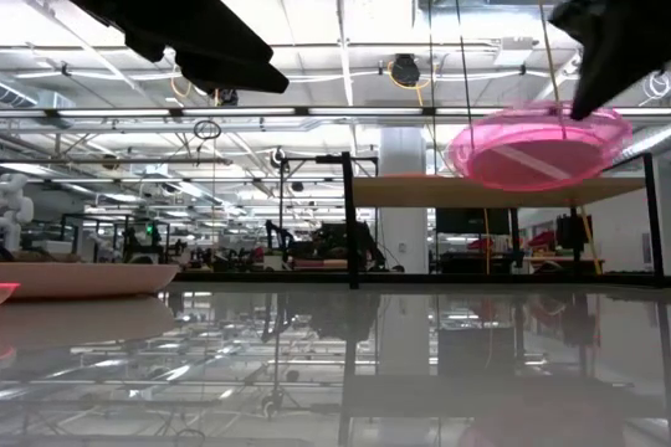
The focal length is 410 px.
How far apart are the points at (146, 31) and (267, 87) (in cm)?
8.5
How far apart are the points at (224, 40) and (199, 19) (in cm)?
1.8
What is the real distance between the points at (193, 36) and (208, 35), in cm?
0.8
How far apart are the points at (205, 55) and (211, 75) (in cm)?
1.7
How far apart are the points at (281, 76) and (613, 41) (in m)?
0.236
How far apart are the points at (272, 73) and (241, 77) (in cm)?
2.4
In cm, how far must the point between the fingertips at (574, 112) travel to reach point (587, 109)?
0.9
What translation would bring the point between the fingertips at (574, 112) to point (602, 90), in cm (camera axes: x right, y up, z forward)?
1.3, 1.3, -1.4
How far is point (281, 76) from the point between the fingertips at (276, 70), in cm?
2.5
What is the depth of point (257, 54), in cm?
24.2
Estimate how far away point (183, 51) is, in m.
0.307
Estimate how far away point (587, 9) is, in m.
0.354
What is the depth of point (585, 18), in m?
0.311
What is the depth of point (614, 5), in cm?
27.6
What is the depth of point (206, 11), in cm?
23.5
